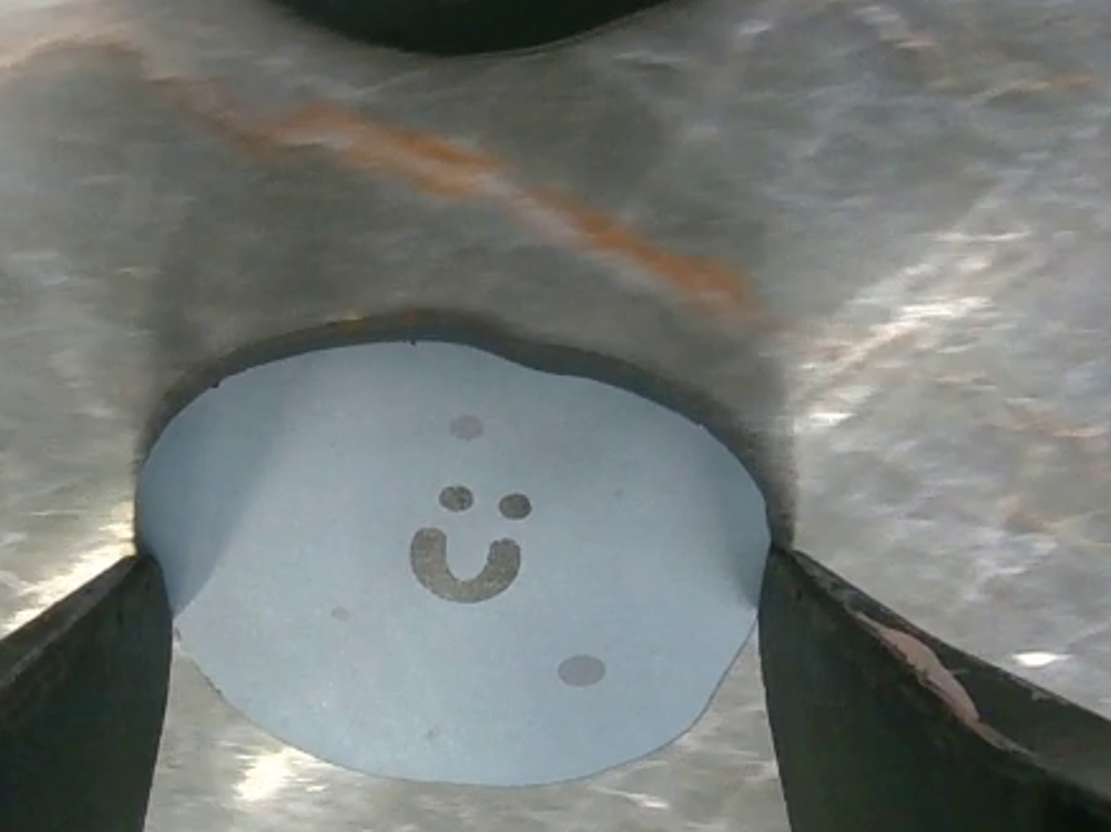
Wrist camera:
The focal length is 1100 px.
distance from camera to the blue smiley coaster in centimetres? Tell me briefly.
=> The camera is 14cm from the blue smiley coaster.
What's the blue smiley coaster's width in centimetres? Tell me briefly.
=> 8cm wide.
